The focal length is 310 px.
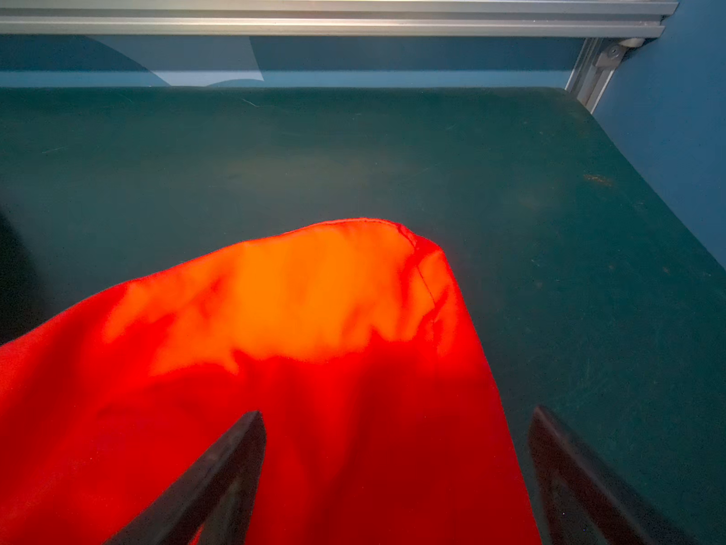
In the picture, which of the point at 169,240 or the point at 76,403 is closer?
the point at 76,403

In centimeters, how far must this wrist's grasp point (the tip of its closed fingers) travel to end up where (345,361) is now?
6.1

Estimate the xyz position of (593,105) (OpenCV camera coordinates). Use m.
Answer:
(0.264, -0.178, 0.315)

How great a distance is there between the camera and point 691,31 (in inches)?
8.23

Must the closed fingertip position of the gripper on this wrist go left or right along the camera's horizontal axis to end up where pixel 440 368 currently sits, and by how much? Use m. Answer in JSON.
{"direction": "right", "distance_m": 0.031}

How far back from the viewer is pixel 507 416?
0.512 ft

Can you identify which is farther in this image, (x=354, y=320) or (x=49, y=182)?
(x=49, y=182)

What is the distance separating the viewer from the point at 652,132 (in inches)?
9.81

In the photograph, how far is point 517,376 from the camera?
167 millimetres

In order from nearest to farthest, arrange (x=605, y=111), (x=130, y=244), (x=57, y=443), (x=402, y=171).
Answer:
(x=57, y=443), (x=130, y=244), (x=402, y=171), (x=605, y=111)

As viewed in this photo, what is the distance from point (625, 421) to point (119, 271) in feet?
1.026

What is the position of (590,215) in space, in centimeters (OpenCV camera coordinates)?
(18.6, -4.3, 23.1)

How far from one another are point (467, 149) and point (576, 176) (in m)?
0.101

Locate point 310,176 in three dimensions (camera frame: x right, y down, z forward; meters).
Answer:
(-0.045, -0.080, 0.269)

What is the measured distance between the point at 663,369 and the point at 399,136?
0.265 m

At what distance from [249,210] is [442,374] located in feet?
0.610

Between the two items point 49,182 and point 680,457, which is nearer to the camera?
point 680,457

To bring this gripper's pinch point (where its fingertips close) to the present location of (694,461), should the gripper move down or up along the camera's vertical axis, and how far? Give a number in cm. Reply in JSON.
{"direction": "down", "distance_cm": 4.2}

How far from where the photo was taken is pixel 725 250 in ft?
0.661

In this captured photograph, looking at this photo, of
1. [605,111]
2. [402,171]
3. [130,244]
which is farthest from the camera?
[605,111]

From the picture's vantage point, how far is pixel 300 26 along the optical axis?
0.908ft

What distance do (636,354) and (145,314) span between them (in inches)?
10.38

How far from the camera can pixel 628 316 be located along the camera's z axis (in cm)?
18.2

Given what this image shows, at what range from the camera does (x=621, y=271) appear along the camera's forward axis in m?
0.200

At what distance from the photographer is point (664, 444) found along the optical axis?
0.474ft

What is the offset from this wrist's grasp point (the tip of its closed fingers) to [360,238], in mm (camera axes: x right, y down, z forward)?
(-8, -62, 68)

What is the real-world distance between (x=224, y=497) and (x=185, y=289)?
0.340ft
